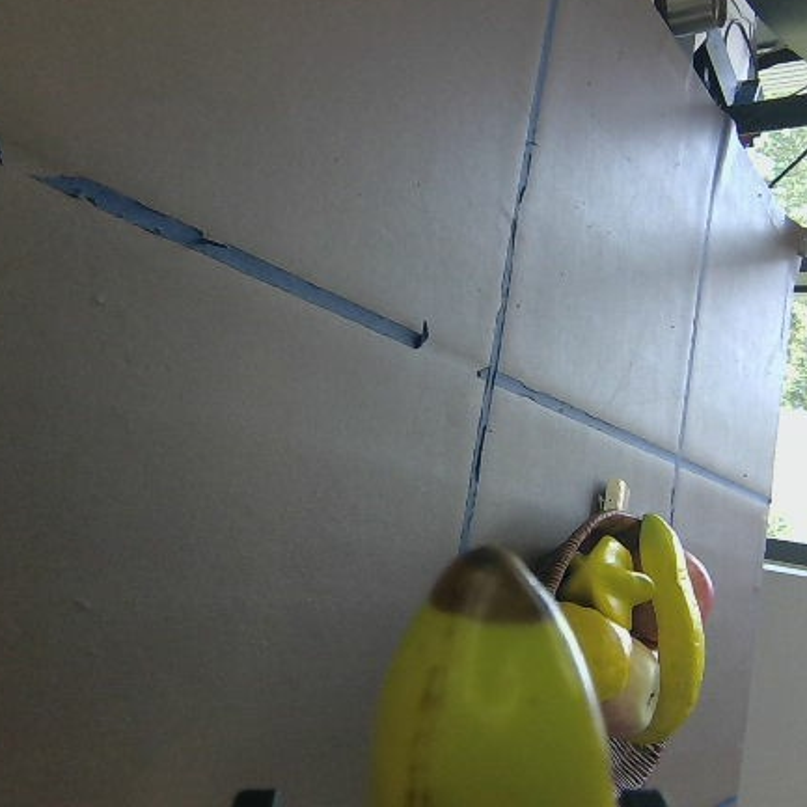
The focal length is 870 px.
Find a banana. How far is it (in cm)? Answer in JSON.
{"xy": [489, 705], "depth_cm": 14.3}
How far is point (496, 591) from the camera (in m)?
0.16
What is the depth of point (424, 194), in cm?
53.2
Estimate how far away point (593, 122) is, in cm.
72.1
